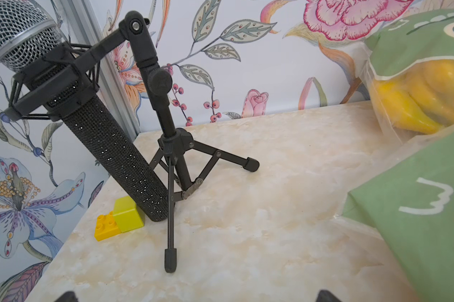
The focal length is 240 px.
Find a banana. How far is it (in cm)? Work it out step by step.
Location: (406, 117)
Opposite edges: (380, 81), (421, 132)
Size in the image = √((421 − 380)² + (132 − 81)²) = 65 px
True size ≈ 7.3 cm
Distance from the camera = focal length × true size / size in the image = 240 × 7.3 / 65 = 27.0 cm
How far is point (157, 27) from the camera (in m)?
0.436
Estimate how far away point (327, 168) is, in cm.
29.9
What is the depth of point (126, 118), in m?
0.541
